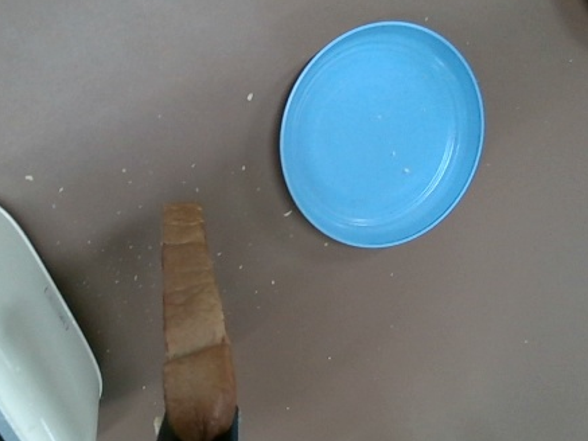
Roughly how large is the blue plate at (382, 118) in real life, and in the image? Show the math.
True size ≈ 19.8 cm
Opposite edges: (382, 23), (382, 246)
Size in the image = 246 - 23 = 223 px
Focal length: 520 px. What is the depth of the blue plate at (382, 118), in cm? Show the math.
Distance = focal length × true size / size in the image = 520 × 19.8 / 223 = 46.2 cm
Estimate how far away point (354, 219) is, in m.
0.492
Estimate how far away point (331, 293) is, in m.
0.517
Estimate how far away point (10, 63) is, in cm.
40.2
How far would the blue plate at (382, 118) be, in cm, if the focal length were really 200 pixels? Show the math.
Distance = focal length × true size / size in the image = 200 × 19.8 / 223 = 17.8 cm
